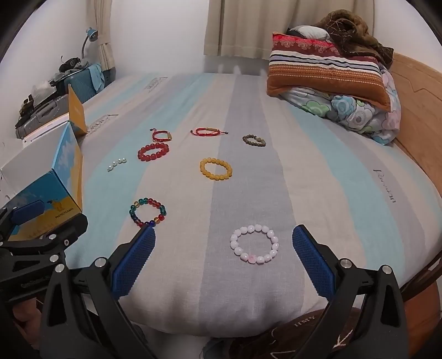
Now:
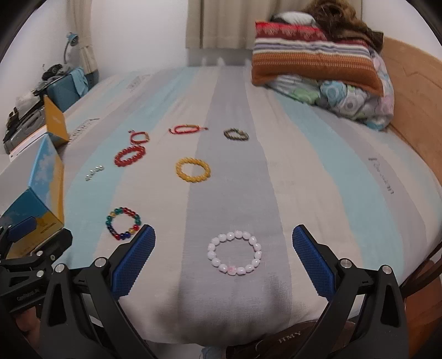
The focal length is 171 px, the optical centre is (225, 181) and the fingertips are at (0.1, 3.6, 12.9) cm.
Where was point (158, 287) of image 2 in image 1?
[182, 274]
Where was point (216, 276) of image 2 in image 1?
[237, 264]
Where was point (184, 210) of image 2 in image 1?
[209, 204]
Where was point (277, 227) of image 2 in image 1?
[291, 223]
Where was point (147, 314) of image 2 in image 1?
[167, 300]
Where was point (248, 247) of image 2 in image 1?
[266, 240]
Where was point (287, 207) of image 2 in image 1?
[299, 207]
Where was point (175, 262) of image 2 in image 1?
[200, 251]
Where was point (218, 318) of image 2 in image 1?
[238, 303]
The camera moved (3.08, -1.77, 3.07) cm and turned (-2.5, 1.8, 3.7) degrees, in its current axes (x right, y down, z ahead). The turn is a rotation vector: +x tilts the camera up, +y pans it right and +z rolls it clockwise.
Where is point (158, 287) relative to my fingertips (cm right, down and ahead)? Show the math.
Match in image 1: (182, 274)
Lens distortion: too large to triangulate
Estimated depth ≈ 18.8 cm
Right of the camera ≈ -9.1 cm
Down from the camera ≈ 14.5 cm
From the fingertips = (right, down, depth) − fingertips = (-9.1, 14.5, 18.8) − (0.1, 3.6, 12.9) = (-9.2, 10.9, 5.9) cm
Is that point where the fingertips would close? no
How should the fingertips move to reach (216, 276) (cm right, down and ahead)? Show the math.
Match in image 1: (237, 264)
Lens distortion: too large to triangulate
Estimated depth ≈ 20.5 cm
Right of the camera ≈ -1.2 cm
Down from the camera ≈ 12.8 cm
From the fingertips = (right, down, depth) − fingertips = (-1.2, 12.8, 20.5) − (0.1, 3.6, 12.9) = (-1.3, 9.2, 7.6) cm
Is that point where the fingertips would close? no
